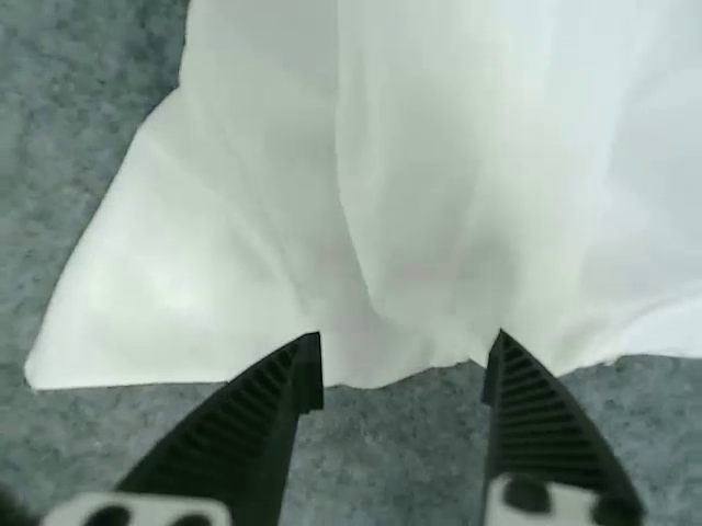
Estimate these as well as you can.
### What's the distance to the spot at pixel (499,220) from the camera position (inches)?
about 5.3 inches

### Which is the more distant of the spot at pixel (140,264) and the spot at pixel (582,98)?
the spot at pixel (140,264)

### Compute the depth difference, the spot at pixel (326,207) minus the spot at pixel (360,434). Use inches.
about -1.0 inches

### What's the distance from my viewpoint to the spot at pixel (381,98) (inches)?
about 4.9 inches

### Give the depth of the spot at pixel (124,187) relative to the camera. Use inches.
about 5.6 inches

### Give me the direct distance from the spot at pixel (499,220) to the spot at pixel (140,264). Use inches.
about 4.1 inches

